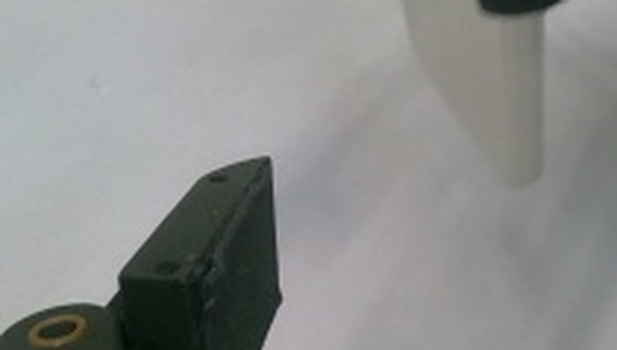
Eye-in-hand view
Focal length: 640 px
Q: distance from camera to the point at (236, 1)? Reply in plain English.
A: Maybe 273mm.
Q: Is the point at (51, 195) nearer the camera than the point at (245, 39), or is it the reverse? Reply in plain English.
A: That would be the point at (51, 195).
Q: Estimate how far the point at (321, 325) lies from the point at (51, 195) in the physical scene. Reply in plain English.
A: About 94mm apart.
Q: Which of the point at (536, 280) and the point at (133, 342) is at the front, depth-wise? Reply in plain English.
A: Pretty sure it's the point at (133, 342).
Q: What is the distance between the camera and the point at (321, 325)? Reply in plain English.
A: Looks like 205mm.
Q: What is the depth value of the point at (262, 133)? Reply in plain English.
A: About 240mm.
